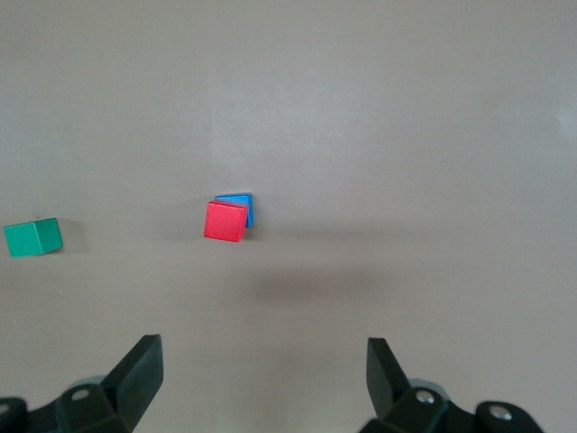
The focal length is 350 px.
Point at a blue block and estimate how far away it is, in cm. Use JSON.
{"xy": [243, 198], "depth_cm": 51.5}
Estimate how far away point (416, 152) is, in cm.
54.8
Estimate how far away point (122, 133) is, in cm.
54.6
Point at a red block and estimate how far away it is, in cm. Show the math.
Pixel: (225, 223)
Edge pixels: (206, 217), (245, 224)
Size in pixels = √((245 − 206)² + (224 − 217)²) = 40 px
Real size ≈ 5.2 cm
Distance from the camera = focal length × real size / size in pixels = 350 × 5.2 / 40 = 45.5 cm
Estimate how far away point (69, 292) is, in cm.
58.3
